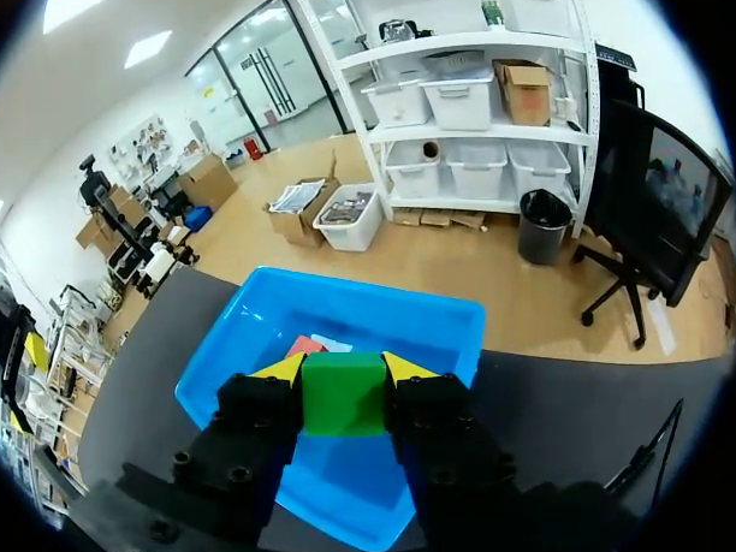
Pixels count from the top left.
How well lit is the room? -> Brightly lit
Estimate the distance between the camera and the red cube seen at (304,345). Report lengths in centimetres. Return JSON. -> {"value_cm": 22}
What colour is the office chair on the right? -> The office chair is black.
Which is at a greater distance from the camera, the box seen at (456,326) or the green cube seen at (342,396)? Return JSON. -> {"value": "box"}
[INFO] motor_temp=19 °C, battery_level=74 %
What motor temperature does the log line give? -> 19 °C
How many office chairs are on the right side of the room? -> There is one office chair on the right side.
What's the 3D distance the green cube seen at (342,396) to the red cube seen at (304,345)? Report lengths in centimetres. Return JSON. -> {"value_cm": 13}
